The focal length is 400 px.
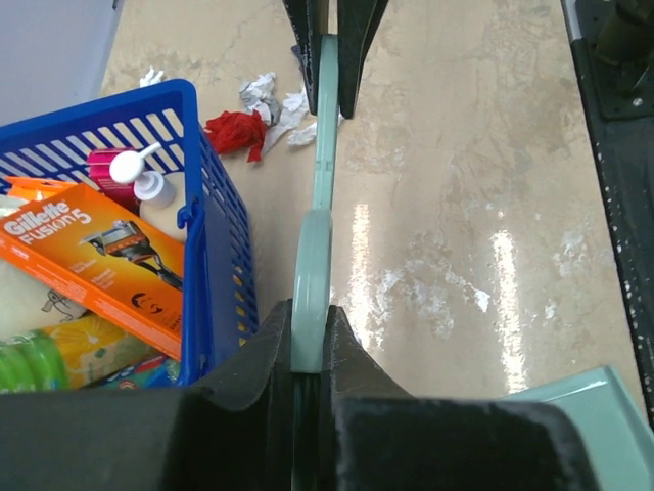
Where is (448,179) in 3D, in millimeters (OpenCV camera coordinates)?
(141, -85, 488)

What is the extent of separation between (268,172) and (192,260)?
286mm

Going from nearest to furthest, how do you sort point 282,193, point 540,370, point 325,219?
point 325,219 < point 540,370 < point 282,193

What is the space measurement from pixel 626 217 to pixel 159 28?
0.741 m

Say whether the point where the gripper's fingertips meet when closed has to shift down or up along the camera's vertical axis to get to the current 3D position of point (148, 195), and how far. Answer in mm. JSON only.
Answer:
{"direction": "up", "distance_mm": 73}

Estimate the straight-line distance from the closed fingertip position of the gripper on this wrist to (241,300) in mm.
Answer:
276

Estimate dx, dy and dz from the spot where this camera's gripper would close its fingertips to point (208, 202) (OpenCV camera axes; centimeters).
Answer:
(-10.3, -6.6, 20.7)

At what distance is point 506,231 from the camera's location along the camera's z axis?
455 mm

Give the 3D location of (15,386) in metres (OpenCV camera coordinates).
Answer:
(-0.221, 0.096, 0.275)

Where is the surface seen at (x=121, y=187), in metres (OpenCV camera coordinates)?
(-0.209, -0.060, 0.389)

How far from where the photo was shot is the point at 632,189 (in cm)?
44.1

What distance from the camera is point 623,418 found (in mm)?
373

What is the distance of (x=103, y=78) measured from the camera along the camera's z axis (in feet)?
2.139

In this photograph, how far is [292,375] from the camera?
0.115m

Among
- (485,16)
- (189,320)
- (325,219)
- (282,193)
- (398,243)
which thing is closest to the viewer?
(325,219)

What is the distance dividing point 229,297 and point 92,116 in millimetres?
204

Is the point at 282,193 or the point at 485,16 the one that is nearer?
the point at 282,193

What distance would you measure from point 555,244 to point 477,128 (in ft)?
0.570

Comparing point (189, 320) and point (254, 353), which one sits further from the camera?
point (189, 320)

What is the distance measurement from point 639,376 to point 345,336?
418mm

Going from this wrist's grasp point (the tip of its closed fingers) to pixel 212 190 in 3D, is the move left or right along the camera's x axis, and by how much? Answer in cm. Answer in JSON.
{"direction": "left", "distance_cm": 10.5}

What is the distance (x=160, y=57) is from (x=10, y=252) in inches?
18.33

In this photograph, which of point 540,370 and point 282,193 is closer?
point 540,370

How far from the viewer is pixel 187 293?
0.259 meters

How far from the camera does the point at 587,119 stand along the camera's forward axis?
485mm

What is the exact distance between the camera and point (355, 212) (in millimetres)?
495

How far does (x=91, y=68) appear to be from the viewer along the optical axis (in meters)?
0.664
